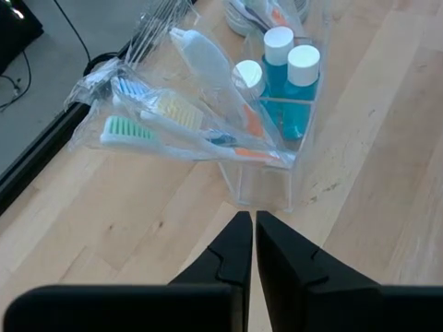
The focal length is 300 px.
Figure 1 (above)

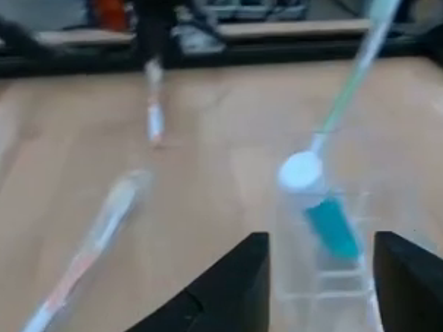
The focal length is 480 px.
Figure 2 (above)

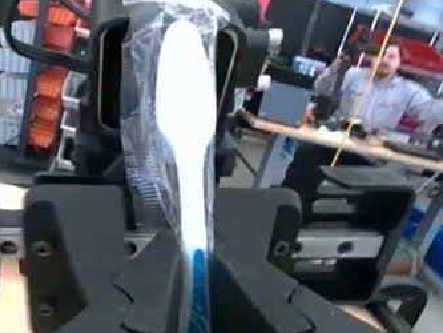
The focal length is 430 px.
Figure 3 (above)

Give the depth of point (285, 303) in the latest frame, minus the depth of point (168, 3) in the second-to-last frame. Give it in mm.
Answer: -513 millimetres
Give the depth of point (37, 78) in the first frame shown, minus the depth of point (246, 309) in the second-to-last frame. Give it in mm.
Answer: 1768 millimetres
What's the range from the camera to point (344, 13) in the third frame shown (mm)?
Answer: 4848 millimetres
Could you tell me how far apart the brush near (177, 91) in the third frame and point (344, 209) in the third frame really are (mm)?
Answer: 87 millimetres
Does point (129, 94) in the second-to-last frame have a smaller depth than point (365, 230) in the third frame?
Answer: no
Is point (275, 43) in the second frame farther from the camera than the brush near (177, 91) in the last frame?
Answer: yes
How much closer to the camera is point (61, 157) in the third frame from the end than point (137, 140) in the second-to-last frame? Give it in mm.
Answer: 119 millimetres
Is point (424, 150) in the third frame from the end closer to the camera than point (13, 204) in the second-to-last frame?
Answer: yes
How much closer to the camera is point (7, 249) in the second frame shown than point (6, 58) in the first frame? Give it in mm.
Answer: 1615 millimetres
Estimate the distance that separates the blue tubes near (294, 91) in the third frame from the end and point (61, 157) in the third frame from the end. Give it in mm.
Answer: 267 millimetres
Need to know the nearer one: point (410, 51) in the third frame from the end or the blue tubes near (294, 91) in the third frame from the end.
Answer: the blue tubes near (294, 91) in the third frame from the end
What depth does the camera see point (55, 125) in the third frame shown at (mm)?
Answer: 2400 millimetres
